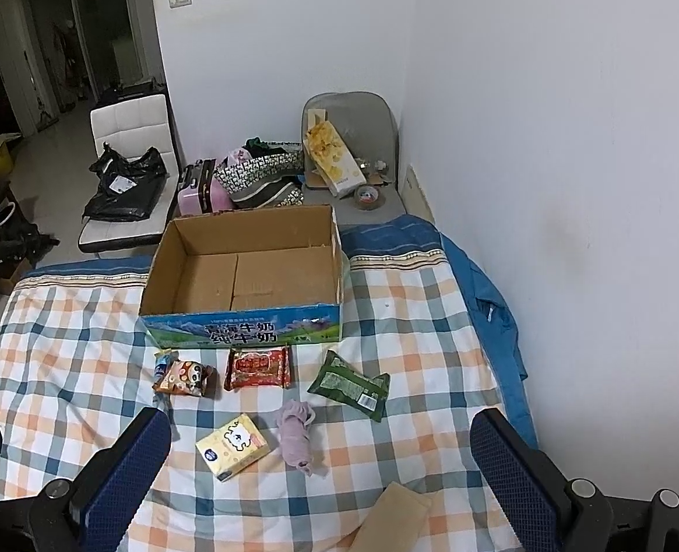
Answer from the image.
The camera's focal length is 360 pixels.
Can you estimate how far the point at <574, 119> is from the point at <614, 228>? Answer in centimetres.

About 18.0 cm.

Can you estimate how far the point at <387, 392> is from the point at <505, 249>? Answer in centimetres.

About 38.7 cm.

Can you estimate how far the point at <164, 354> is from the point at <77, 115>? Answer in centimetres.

About 445.1 cm.

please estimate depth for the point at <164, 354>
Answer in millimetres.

About 576 mm.

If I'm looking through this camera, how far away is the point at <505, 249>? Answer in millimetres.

About 697 mm.

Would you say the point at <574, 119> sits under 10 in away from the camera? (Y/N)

N.

